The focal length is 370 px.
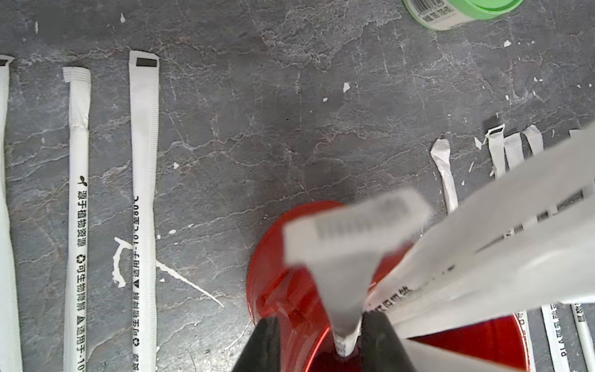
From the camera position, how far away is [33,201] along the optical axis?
199mm

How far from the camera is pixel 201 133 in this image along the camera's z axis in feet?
0.70

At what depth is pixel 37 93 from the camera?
192 mm

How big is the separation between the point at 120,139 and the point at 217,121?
0.05 metres

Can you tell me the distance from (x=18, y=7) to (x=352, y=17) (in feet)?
0.59

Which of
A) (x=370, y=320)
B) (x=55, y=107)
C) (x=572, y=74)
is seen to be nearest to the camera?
(x=370, y=320)

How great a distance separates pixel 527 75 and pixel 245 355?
28.7cm

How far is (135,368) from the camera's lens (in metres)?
0.22

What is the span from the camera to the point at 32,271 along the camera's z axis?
203 mm

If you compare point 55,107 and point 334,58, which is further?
point 334,58

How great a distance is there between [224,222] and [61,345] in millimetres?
97

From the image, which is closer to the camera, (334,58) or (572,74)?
(334,58)

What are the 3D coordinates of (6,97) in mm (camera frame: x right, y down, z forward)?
(-139, -41, 184)

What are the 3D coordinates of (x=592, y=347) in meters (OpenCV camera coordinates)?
(0.246, 0.124, 0.314)

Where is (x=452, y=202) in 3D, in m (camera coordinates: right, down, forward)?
(0.110, 0.010, 0.260)

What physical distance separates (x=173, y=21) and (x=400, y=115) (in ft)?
0.50

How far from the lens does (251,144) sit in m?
0.22

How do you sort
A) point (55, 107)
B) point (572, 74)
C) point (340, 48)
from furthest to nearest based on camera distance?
point (572, 74) → point (340, 48) → point (55, 107)

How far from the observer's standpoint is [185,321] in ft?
0.74

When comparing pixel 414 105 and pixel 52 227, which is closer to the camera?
pixel 52 227

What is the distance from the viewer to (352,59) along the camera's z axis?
0.759 feet

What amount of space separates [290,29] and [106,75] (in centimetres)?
10.5

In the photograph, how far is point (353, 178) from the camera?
0.791 ft
